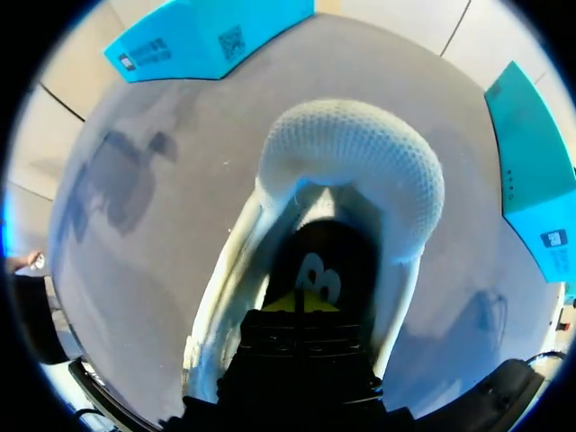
(1) What's the distance from my viewpoint to the surface at (x=450, y=293)?
Solution: 130mm.
(2) Taking depth into account, what's the distance between the surface at (x=430, y=282) and the surface at (x=276, y=116)?
Solution: 211mm.
(3) Which of the surface at (x=260, y=123) and the surface at (x=430, y=282) is at the greater distance from the camera?
Solution: The surface at (x=260, y=123).
(4) From where the camera sits, does the surface at (x=276, y=116) lie nearer than the surface at (x=398, y=336)?
Solution: No.
(5) Tell me the distance from the viewpoint to the surface at (x=244, y=175).
Solution: 153mm.
(6) What's the distance to the surface at (x=357, y=66) from the camera position?
Solution: 178mm.
